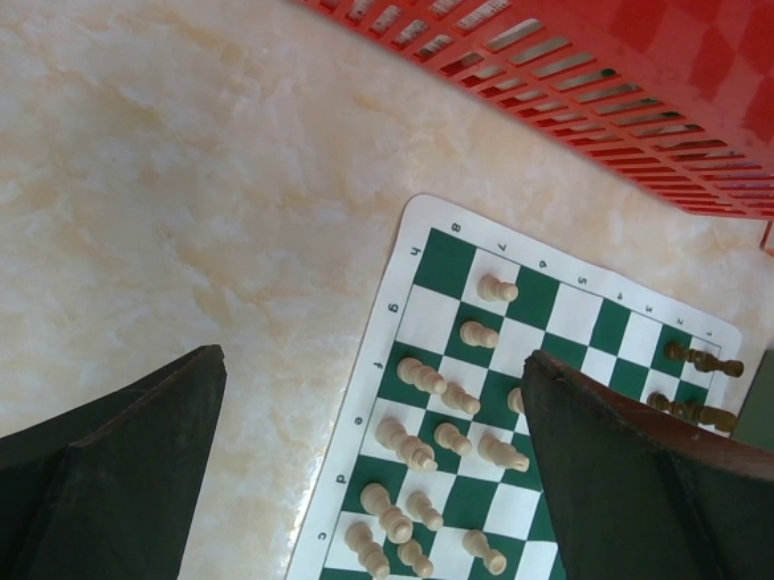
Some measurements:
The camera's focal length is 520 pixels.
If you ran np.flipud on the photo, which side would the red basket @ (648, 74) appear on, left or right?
right
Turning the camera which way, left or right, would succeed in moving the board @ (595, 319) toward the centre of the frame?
right
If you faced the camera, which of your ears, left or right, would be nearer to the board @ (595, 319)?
left
